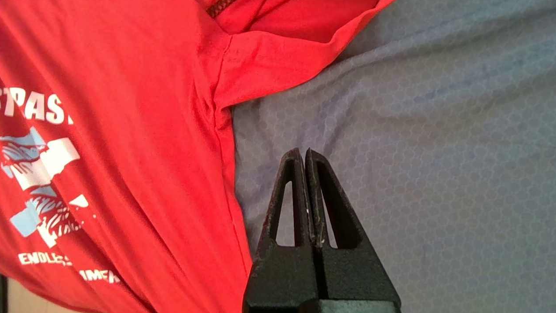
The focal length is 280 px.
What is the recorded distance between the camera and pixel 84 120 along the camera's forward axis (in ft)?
0.784

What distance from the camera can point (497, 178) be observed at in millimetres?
189

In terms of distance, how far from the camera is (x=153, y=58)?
0.725ft

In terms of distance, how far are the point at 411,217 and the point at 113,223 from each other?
0.244 m

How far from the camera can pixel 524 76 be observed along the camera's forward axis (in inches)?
7.06

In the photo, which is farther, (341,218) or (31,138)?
(31,138)

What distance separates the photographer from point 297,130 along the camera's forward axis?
0.695 ft

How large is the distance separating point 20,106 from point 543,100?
0.405 metres

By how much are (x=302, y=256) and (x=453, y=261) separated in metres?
0.174

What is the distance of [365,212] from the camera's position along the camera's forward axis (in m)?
0.210

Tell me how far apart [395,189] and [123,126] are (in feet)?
0.719

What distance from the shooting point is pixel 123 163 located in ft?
0.774

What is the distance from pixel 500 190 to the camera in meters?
0.189

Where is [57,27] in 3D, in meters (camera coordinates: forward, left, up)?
(0.237, 0.185, 0.108)

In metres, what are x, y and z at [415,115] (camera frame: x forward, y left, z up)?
(0.196, -0.096, 0.029)

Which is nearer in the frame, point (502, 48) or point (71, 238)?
point (502, 48)

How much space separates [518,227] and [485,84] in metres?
0.099

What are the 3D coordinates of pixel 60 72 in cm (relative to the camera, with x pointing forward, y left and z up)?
(24.0, 18.5, 7.1)

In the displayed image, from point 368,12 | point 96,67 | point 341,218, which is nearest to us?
point 341,218

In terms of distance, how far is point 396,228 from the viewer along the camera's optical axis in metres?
0.206

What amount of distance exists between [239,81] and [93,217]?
0.177m

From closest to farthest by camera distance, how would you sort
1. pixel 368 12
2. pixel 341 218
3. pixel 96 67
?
pixel 341 218, pixel 368 12, pixel 96 67

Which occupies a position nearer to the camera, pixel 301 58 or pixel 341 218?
pixel 341 218
